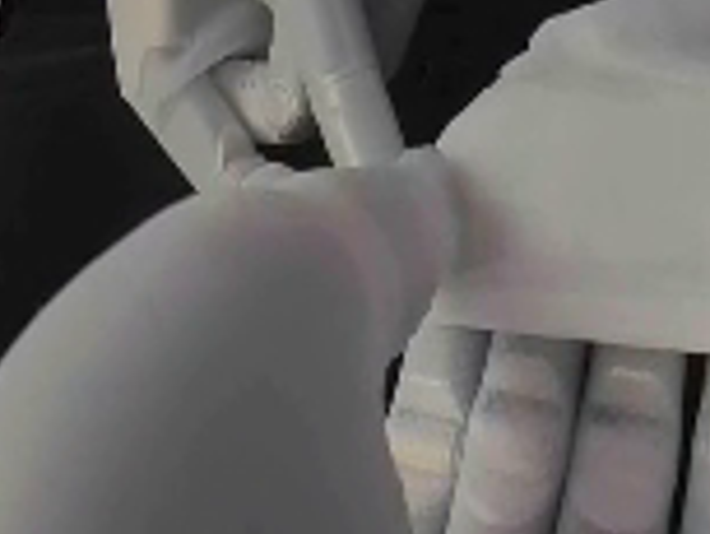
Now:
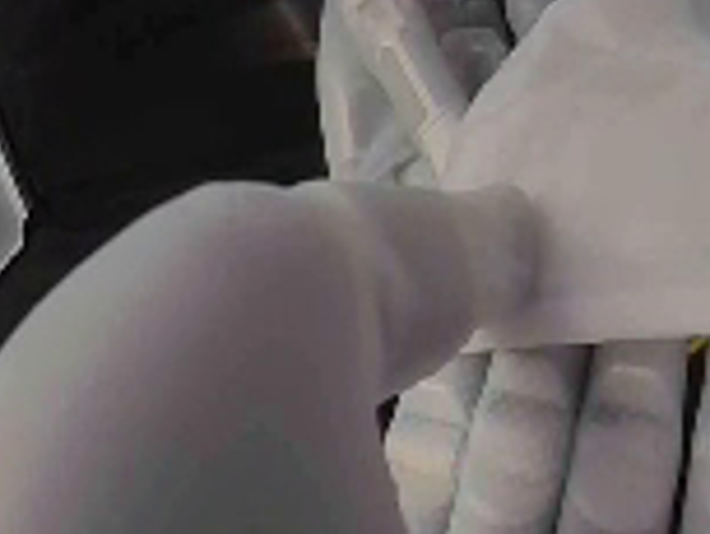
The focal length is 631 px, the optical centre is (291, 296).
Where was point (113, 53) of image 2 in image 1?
out of view
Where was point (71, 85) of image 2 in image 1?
out of view
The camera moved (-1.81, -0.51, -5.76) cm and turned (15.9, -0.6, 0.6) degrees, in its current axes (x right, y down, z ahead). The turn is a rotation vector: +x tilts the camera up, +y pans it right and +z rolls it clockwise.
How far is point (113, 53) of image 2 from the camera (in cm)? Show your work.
In image 1: out of view, so can't triangulate
Depth ≈ 132.6 cm
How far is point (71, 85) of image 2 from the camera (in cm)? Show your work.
In image 1: out of view, so can't triangulate
Depth ≈ 142.4 cm
